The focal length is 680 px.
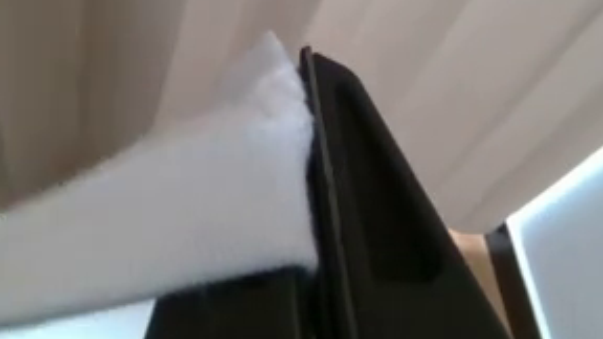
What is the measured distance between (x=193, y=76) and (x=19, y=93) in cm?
24.2

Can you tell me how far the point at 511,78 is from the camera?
1.06 m

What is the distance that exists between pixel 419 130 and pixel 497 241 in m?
0.57

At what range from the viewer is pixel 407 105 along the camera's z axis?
1092 mm

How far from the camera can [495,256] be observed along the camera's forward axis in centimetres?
163.7

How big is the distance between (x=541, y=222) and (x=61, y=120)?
0.99 meters

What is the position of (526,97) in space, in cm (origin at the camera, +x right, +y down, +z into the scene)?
(35.5, -11.7, 111.2)

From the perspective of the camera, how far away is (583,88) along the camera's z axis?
3.649ft

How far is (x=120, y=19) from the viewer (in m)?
0.85

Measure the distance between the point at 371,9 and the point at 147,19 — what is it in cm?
28.7

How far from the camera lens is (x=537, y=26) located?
0.95m

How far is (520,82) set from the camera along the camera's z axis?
1.07 m

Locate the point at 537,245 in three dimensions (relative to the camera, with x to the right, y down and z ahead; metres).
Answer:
(0.489, 0.156, 1.496)

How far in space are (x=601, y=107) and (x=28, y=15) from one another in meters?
0.92

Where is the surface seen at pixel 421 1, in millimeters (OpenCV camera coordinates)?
(152, -215, 864)

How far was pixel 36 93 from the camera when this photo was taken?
0.94 meters

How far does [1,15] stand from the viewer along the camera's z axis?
759 millimetres
